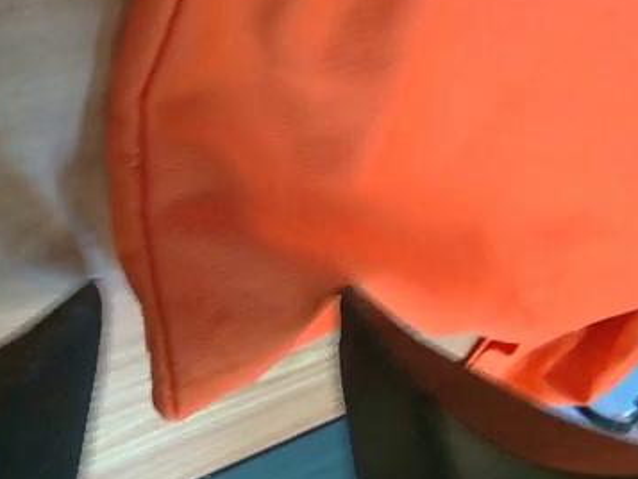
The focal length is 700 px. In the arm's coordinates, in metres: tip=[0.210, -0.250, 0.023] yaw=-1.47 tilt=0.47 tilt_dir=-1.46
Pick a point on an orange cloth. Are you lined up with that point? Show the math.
Orange cloth: pixel (458, 72)
Where the gripper would land: (217, 303)
Error right in the picture ~ 0.062 m
Error up in the picture ~ 0.034 m
Picture right, in the arm's axes = (cos(yaw), sin(yaw)) = (cos(-1.47), sin(-1.47)) = (0.101, -0.995)
Picture up, in the arm's axes = (-sin(yaw), cos(yaw)) = (0.995, 0.101)
Move = error right * picture right + error up * picture up = 0.062 * (0.101, -0.995) + 0.034 * (0.995, 0.101) = (0.040, -0.058) m
Target = tip + move = (0.210, -0.250) + (0.040, -0.058) = (0.250, -0.308) m
Distance to move = sqrt(0.040**2 + (-0.058)**2) = 0.070 m
Lined up (within 0.02 m)? 0.070 >= 0.02, so no
